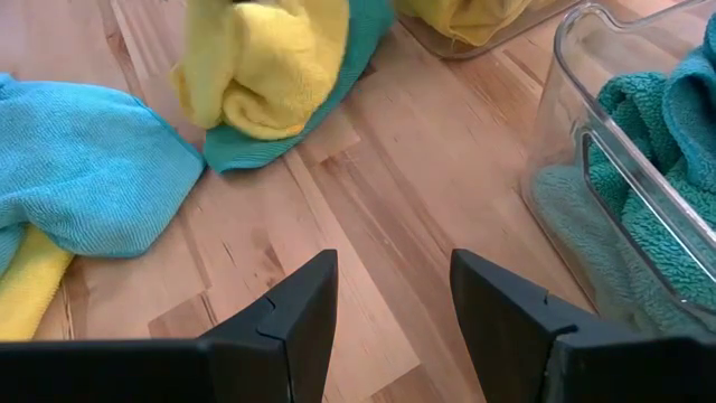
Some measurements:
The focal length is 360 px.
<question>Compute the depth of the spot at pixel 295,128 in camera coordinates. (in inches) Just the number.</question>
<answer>10.0</answer>
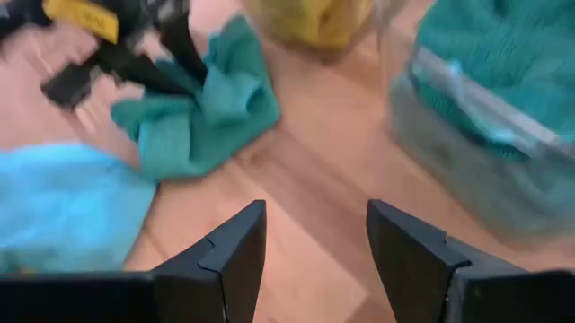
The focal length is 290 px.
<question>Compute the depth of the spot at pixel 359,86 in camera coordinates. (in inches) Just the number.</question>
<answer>10.8</answer>
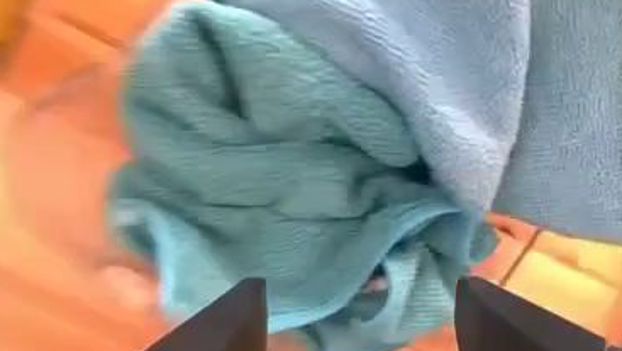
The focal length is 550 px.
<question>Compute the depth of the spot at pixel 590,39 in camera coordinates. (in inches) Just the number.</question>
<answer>6.7</answer>
